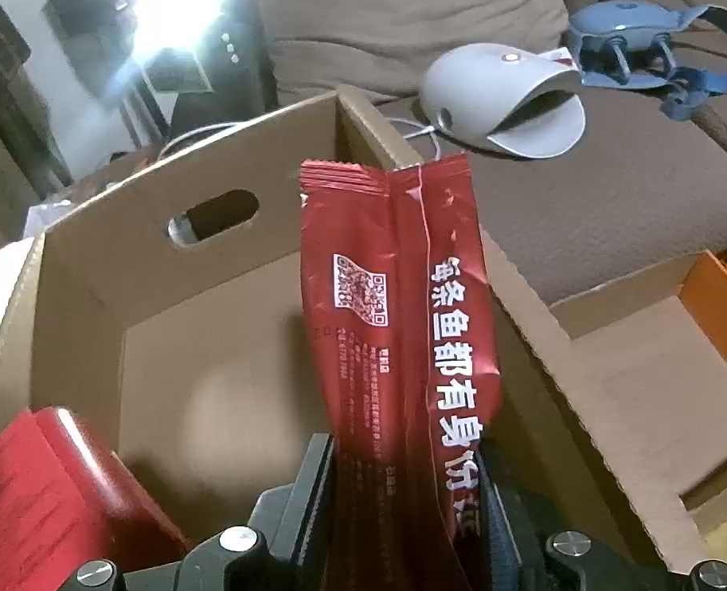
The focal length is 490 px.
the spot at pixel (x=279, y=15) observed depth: 66.0 cm
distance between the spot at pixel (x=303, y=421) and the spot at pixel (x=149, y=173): 18.6 cm
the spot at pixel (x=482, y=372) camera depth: 12.3 cm
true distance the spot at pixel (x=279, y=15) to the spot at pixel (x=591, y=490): 75.6 cm
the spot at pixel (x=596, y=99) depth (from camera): 61.5 cm
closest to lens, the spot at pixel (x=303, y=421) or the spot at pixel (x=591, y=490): the spot at pixel (x=591, y=490)
